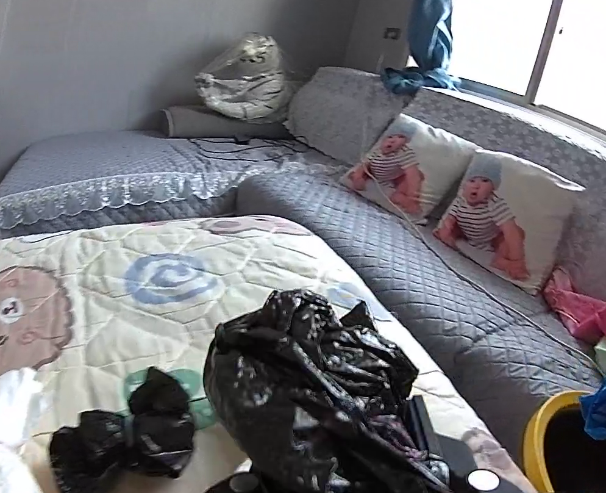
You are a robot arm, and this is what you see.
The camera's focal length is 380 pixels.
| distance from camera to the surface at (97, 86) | 67.5 in |
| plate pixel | Not in this picture |
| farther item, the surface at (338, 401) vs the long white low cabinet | Not in frame |
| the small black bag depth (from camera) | 8.2 in |
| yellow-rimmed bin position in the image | (538, 429) |
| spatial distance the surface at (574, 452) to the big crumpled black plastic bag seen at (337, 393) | 20.1 in |
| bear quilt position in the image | (87, 269) |
